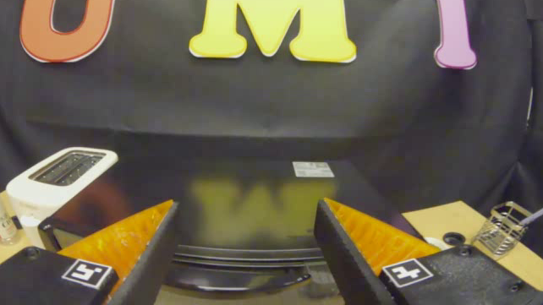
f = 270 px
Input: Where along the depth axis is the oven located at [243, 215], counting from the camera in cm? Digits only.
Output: 24.5
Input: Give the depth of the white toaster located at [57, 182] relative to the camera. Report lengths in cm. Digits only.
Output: 29.0
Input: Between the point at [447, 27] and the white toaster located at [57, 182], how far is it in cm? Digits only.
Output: 85.5
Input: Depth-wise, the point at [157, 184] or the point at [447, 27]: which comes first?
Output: point at [157, 184]
